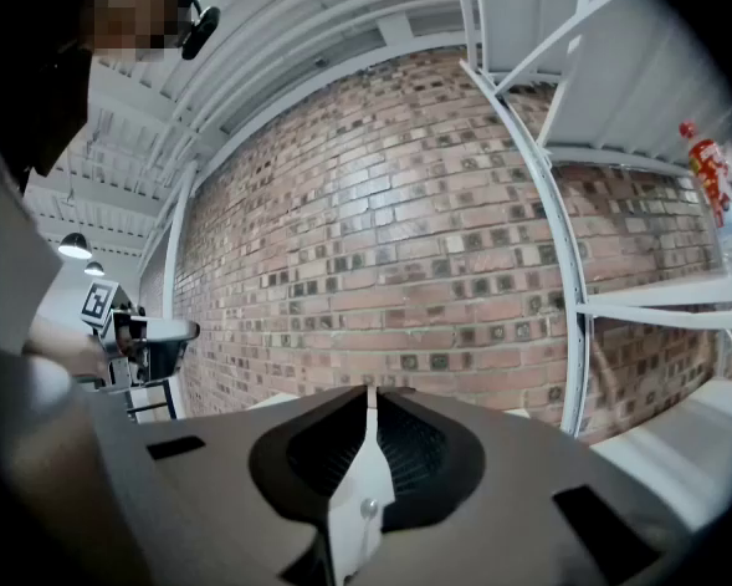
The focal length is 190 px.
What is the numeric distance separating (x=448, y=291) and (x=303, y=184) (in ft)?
2.30

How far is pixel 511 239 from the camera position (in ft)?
1.31

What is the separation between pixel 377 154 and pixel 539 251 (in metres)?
0.60

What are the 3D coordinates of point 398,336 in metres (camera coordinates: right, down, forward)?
(0.089, 0.121, 0.504)

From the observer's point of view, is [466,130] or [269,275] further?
[269,275]

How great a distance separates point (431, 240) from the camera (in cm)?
48.4

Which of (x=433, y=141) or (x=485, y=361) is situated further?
(x=433, y=141)

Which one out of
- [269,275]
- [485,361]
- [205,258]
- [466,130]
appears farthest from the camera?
[205,258]

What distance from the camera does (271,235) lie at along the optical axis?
0.75 m

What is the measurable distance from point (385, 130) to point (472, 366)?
2.761 ft

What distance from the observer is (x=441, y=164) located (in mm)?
482

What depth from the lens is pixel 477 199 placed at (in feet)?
1.44

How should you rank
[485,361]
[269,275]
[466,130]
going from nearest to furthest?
[485,361]
[466,130]
[269,275]

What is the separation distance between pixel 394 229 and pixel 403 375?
41.8 cm

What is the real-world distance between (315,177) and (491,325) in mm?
810

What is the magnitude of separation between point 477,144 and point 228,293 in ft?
4.14

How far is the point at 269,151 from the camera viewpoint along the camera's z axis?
864 mm

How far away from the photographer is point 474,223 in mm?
441

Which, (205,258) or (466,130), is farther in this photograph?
(205,258)

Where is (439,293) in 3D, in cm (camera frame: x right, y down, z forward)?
(19.2, 0.0, 46.8)

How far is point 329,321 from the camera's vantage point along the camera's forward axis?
596 mm

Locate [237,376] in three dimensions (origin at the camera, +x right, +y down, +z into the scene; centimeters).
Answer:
(-65.6, 42.6, 80.6)

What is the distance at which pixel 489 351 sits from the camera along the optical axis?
407mm
